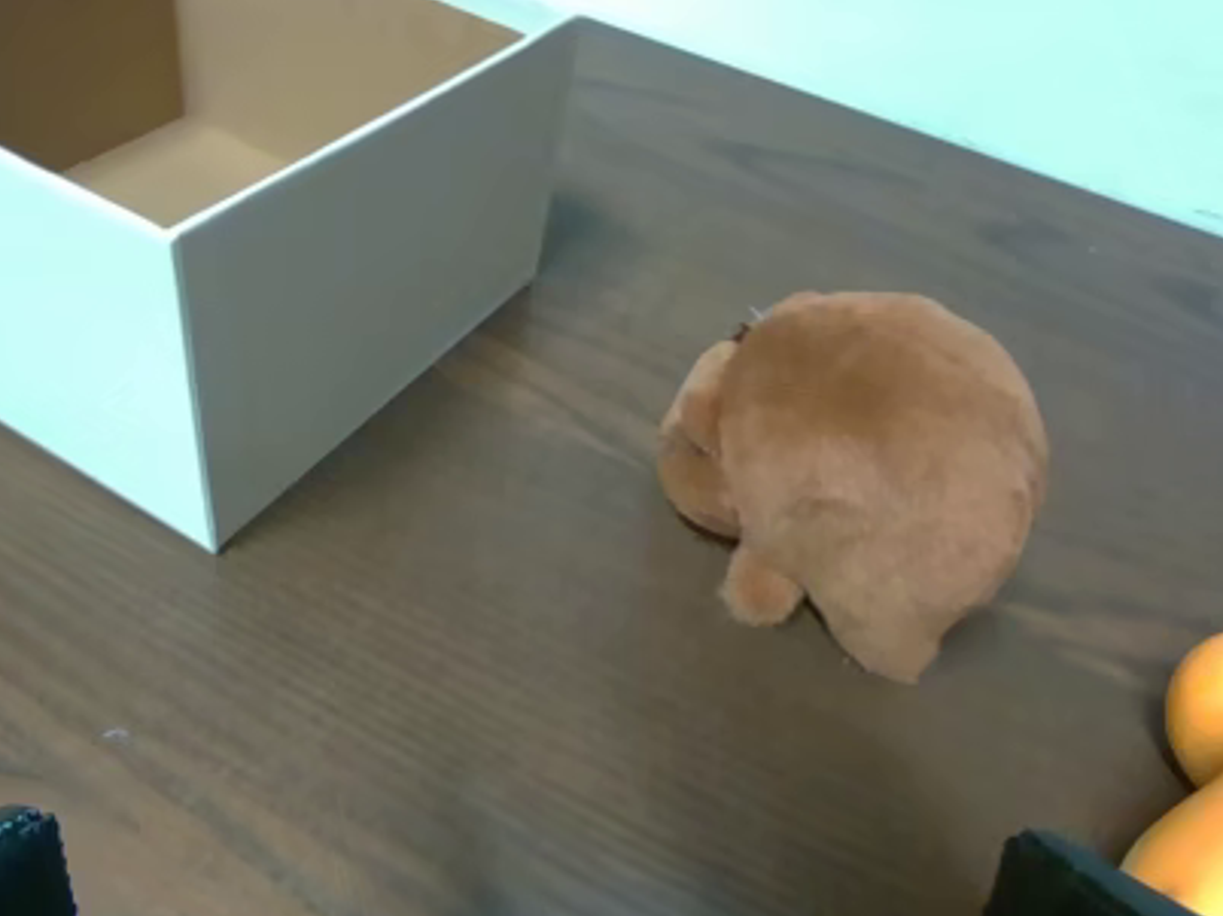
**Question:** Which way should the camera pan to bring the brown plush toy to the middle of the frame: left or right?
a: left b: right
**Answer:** b: right

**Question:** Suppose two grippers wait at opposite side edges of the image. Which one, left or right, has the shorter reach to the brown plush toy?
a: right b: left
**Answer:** a: right

